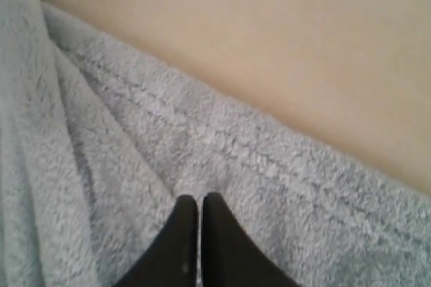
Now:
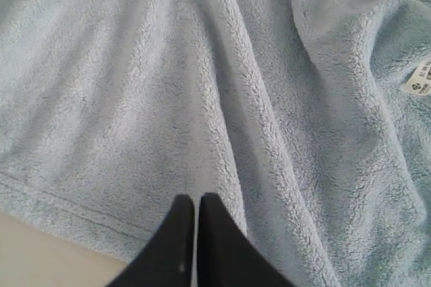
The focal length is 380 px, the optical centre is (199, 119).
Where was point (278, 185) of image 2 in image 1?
out of view
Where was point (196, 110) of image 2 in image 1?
out of view
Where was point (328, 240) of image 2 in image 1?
out of view
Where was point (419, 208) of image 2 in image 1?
out of view
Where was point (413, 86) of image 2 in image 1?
out of view
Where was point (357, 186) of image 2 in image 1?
out of view
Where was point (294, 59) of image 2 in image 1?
out of view
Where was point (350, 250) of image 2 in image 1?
out of view
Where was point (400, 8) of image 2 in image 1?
out of view
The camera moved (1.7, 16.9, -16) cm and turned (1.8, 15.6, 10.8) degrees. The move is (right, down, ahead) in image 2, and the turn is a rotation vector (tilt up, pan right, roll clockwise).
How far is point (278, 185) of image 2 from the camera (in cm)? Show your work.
In image 1: out of view, so can't triangulate
Depth by eye ≈ 25.5 cm
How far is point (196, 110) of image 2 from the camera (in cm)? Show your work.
In image 1: out of view, so can't triangulate
Depth by eye ≈ 28.2 cm
